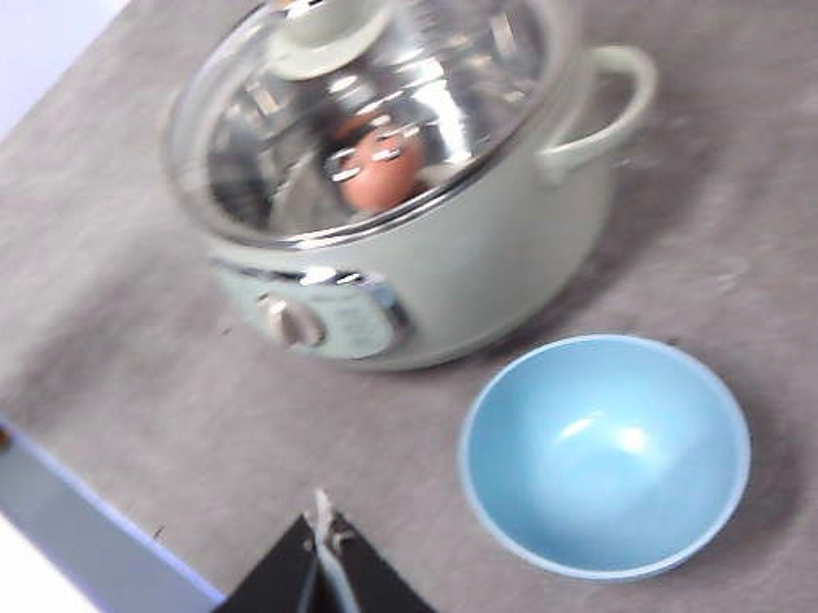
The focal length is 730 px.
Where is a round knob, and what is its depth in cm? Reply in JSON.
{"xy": [289, 321], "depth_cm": 39.7}
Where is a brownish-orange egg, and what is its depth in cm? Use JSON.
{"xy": [387, 175], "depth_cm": 43.9}
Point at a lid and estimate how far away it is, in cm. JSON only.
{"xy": [333, 114], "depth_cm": 50.0}
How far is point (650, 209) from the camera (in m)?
0.448
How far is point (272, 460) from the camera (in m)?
0.467
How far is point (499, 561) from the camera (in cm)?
37.8
